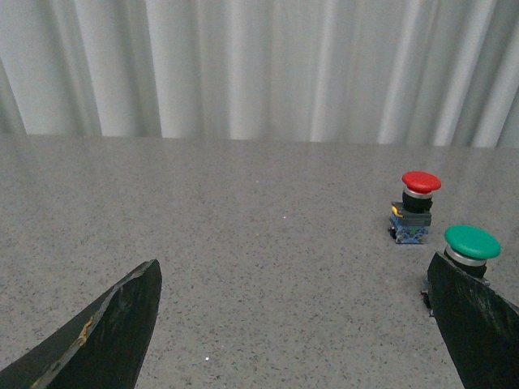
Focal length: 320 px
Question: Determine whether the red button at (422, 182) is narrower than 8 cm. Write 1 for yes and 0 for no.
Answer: 1

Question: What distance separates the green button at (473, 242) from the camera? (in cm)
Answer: approximately 24.6 cm

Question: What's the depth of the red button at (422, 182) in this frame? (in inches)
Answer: approximately 13.1 in

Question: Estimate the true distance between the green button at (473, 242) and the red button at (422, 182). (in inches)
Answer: approximately 3.9 in

